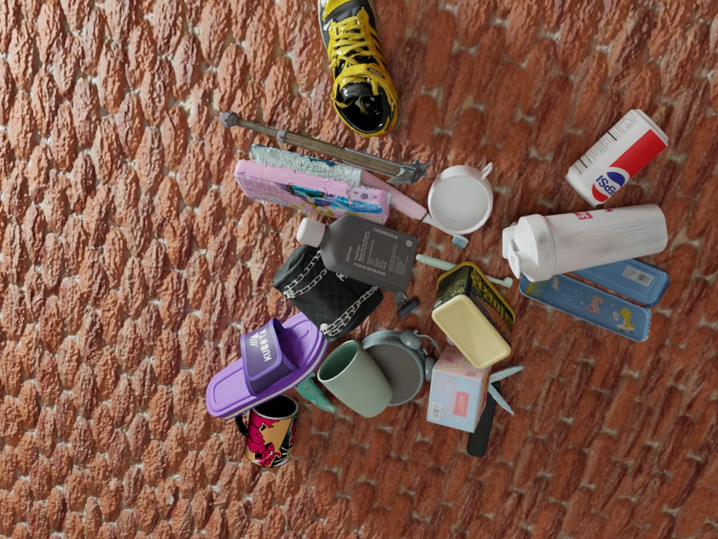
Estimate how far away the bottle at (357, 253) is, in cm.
101.0
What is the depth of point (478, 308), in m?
1.00
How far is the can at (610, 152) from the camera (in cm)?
95.8
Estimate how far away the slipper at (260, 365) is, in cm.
111.8
